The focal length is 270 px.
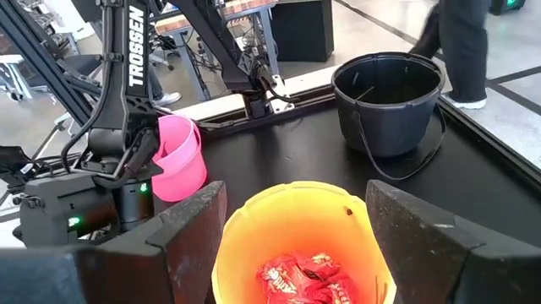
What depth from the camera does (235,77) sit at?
0.553 meters

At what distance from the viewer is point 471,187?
1.383 feet

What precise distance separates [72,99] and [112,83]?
31.7cm

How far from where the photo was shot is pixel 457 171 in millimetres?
449

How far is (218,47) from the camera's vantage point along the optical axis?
19.27 inches

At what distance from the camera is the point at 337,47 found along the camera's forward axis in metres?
2.795

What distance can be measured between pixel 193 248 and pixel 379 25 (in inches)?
136.39

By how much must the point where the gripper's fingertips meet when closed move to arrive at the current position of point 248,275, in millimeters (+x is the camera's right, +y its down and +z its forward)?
(-35, 125, 201)

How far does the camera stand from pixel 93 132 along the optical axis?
1.049ft

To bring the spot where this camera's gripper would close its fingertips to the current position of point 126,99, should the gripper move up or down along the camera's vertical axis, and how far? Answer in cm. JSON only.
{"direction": "up", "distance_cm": 7.6}

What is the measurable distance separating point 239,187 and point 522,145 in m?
1.680

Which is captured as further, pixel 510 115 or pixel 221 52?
pixel 510 115

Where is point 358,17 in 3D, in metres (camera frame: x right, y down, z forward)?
(1.092, -1.611, 3.319)

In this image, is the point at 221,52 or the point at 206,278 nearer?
the point at 206,278

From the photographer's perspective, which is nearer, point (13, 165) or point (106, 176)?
point (106, 176)

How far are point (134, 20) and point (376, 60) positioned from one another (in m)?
0.413

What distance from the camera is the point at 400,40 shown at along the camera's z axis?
2.629 metres

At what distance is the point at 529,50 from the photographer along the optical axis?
6.826ft

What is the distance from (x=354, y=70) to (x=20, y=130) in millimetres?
3664

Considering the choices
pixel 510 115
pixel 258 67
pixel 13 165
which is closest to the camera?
pixel 258 67

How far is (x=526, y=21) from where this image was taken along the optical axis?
2.400 meters

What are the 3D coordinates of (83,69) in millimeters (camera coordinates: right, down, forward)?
(-1635, -701, 2387)

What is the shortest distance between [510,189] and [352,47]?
2598 mm

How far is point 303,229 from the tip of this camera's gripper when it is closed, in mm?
262

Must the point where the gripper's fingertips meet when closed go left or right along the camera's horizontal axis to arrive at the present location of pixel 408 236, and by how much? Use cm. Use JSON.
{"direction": "right", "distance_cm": 3.0}

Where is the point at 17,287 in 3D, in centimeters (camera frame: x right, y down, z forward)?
(-3.3, 1.8, 3.6)

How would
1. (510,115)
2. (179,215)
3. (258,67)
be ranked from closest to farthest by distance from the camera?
(179,215)
(258,67)
(510,115)
